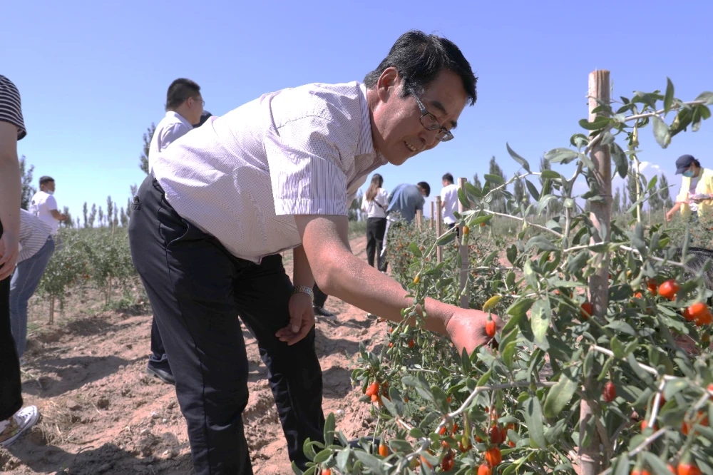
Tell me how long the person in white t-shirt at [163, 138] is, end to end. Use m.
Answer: 1.63
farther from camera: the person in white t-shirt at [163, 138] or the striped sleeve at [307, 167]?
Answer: person in white t-shirt
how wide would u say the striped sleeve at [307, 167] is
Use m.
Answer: 0.23
